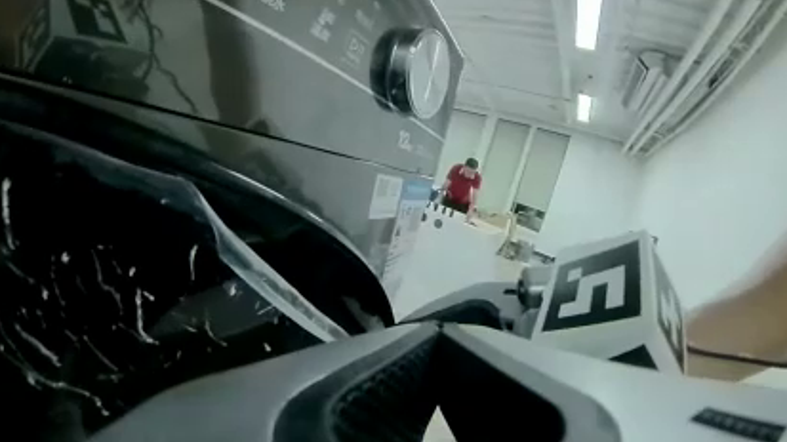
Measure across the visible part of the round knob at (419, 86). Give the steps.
Real size ≈ 5.8 cm
Edge pixels: (419, 31), (419, 117)
Size in pixels = 117 − 31 = 86 px
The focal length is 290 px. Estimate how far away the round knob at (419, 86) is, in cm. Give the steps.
Distance = focal length × real size / size in pixels = 290 × 5.8 / 86 = 19.6 cm
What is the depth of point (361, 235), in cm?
20.1
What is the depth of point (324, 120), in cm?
14.4
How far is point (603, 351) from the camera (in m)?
0.101
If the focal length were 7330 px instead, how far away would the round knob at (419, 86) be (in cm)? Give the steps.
Distance = focal length × real size / size in pixels = 7330 × 5.8 / 86 = 494.3 cm
